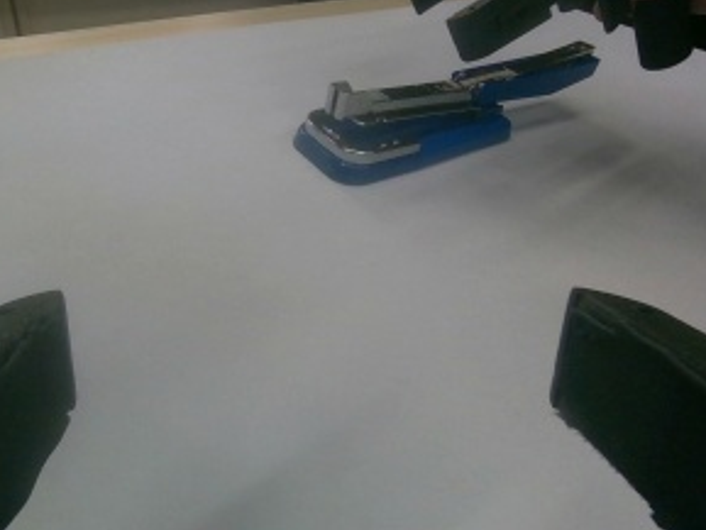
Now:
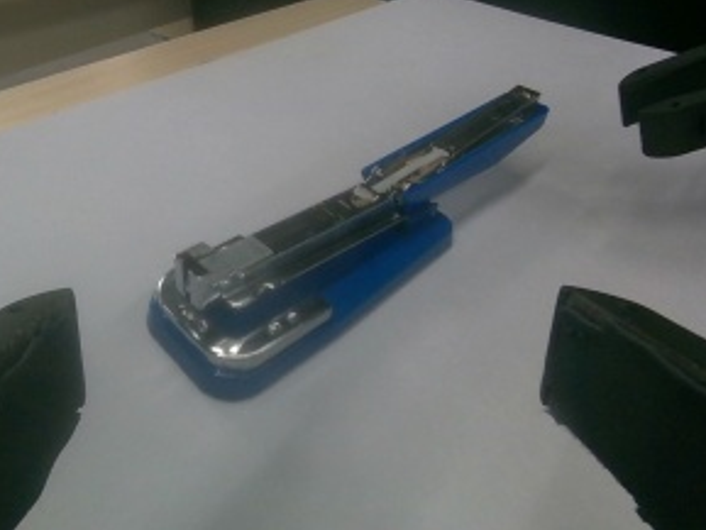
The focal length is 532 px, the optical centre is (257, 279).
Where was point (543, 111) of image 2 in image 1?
[595, 61]
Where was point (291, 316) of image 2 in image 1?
[395, 142]
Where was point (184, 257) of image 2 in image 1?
[336, 85]
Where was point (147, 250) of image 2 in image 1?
[292, 110]
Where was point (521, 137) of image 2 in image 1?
[574, 78]
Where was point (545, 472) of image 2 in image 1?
[549, 247]
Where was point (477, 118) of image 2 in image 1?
[542, 57]
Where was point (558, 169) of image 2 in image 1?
[601, 114]
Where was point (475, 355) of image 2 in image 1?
[513, 192]
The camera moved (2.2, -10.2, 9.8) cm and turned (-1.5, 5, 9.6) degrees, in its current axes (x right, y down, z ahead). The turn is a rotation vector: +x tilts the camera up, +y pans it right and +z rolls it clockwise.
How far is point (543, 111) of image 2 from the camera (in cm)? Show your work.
Match in image 1: (595, 61)
Lens distortion: small
With the camera's turn undone = (595, 61) rotated by (1.5, -5, -9.6) degrees = (497, 7)
Shift in y = 7 − 111 = -104 px
Pixels from centre = 7 − 279 = -272 px
Depth = (focal length × move down − pixels from centre × move ahead) ÷ shift = (532 × (-10.2) − (-272) × 9.8) ÷ (-104) = (-5426.4 − (-2665.6)) ÷ (-104) = -2760.8 ÷ (-104) = 26.5 cm
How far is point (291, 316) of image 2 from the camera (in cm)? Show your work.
Match in image 1: (395, 142)
Lens distortion: small
With the camera's turn undone = (395, 142) rotated by (1.5, -5, -9.6) degrees = (322, 112)
Shift in y = 112 − 316 = -204 px
Pixels from centre = 112 − 279 = -167 px
Depth = (focal length × move down − pixels from centre × move ahead) ÷ shift = (532 × (-10.2) − (-167) × 9.8) ÷ (-204) = (-5426.4 − (-1636.6)) ÷ (-204) = -3789.8 ÷ (-204) = 18.6 cm
